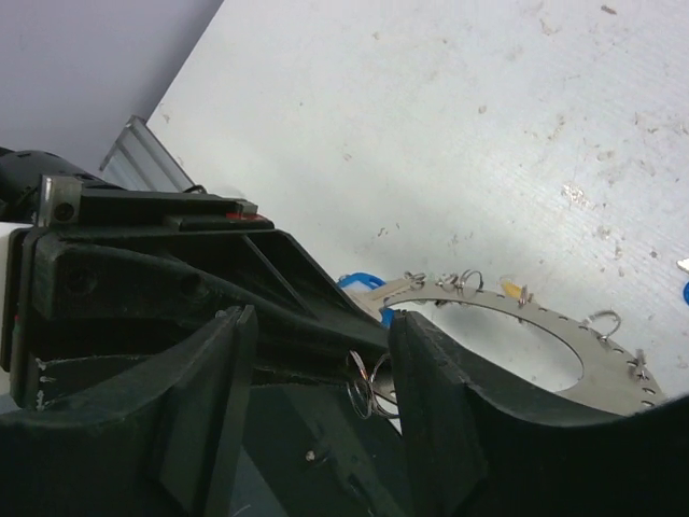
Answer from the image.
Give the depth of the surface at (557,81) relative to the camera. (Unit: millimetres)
360 millimetres
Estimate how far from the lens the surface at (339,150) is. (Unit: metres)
0.447 metres
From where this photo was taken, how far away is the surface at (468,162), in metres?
0.384 metres
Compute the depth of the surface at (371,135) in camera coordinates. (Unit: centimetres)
43.1 centimetres
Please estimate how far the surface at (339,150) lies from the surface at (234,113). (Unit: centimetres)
15.3 centimetres
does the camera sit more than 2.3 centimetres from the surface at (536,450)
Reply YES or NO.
YES
